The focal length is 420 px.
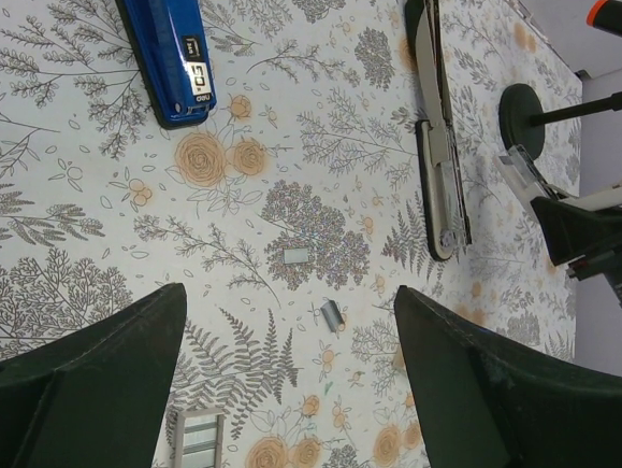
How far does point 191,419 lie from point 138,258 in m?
0.114

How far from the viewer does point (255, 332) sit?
323 millimetres

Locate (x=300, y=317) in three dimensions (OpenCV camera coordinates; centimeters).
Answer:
(-0.9, 7.0, 35.2)

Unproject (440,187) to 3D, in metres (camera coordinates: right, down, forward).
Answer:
(0.142, -0.050, 0.469)

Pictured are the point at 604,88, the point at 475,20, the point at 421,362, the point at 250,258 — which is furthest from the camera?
the point at 604,88

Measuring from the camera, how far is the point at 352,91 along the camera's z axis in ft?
1.335

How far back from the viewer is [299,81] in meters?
0.365

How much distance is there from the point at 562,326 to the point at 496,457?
74.2 cm

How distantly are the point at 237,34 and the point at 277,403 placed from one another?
292 mm

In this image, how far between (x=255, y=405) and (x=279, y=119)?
0.228 m

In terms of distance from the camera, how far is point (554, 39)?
747 mm

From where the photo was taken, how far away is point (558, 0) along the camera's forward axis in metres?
0.667

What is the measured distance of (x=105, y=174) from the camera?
25.9 cm

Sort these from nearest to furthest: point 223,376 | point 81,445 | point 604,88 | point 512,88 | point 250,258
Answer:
point 81,445
point 223,376
point 250,258
point 512,88
point 604,88

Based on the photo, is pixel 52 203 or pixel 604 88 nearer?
pixel 52 203

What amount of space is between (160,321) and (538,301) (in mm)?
663

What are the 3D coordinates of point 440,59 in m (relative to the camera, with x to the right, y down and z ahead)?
(0.138, -0.185, 0.458)

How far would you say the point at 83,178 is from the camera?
250 millimetres

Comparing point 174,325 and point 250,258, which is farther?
point 250,258

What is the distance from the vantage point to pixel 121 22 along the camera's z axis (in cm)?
27.1

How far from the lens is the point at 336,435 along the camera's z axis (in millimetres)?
372

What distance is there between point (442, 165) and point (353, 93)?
129 millimetres

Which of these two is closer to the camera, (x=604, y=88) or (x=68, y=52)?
(x=68, y=52)
